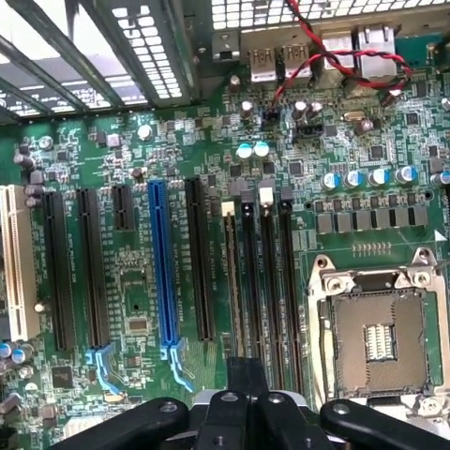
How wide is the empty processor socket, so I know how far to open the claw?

Approx. 4.8 centimeters

